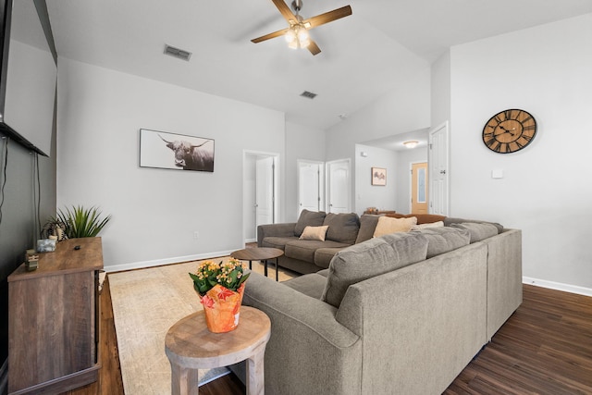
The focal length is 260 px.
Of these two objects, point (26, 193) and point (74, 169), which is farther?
point (74, 169)

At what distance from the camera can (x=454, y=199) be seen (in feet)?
12.8

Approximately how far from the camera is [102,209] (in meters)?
3.67

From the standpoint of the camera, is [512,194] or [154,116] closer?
[512,194]

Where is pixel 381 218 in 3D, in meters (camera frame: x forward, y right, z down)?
(3.25, 1.06, 0.26)

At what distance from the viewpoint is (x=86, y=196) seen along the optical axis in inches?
141

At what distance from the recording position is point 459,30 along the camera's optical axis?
3490 millimetres

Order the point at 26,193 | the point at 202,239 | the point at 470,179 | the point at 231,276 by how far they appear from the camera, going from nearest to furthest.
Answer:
the point at 231,276 < the point at 26,193 < the point at 470,179 < the point at 202,239

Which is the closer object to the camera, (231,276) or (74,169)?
(231,276)

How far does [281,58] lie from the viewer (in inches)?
159

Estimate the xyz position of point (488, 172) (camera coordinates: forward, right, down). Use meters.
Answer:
(3.59, 2.65, -0.34)

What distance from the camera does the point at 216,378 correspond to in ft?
5.28

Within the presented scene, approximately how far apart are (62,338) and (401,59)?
5.23m

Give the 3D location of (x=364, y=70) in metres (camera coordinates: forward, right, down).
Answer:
(4.56, 1.20, -2.21)

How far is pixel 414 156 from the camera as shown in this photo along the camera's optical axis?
7164mm

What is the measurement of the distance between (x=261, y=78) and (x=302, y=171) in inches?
117

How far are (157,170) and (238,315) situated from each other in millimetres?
3739

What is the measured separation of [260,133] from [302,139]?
138 centimetres

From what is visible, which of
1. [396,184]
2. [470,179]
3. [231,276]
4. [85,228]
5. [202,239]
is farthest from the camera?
[396,184]

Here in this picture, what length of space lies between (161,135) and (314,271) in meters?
3.15

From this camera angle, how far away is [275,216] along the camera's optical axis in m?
5.72

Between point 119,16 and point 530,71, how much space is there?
195 inches

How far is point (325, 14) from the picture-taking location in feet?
8.22
